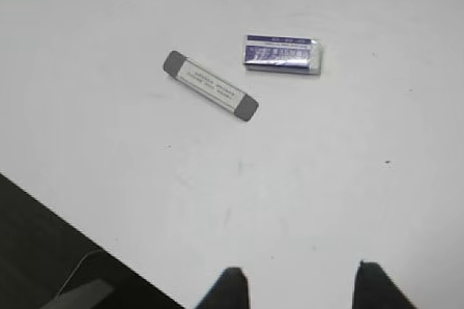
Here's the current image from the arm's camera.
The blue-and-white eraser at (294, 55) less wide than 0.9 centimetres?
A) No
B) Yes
A
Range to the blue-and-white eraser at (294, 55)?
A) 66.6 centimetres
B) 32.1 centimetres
B
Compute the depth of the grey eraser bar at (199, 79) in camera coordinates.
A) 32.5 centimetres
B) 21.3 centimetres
A
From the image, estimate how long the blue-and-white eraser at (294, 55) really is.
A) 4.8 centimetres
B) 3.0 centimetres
A
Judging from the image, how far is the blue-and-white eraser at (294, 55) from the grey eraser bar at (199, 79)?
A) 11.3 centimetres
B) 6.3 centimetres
B
